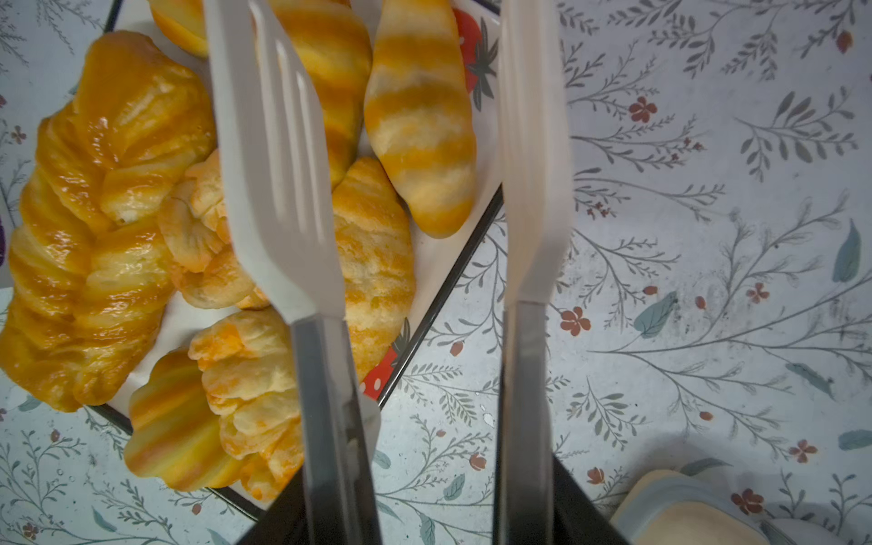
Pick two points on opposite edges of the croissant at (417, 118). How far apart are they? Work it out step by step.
Actual size ≈ 5.9 cm
Edges: (366, 125), (471, 111)
Apparent size = √((471 − 366)² + (125 − 111)²) = 106 px
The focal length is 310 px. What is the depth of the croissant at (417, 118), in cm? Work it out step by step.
Distance from the camera = focal length × actual size / apparent size = 310 × 5.9 / 106 = 17.3 cm
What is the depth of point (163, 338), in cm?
22.7
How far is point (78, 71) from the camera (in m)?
0.214
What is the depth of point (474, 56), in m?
0.186
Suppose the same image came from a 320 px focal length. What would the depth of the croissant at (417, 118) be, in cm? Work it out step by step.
Distance from the camera = focal length × actual size / apparent size = 320 × 5.9 / 106 = 17.8 cm
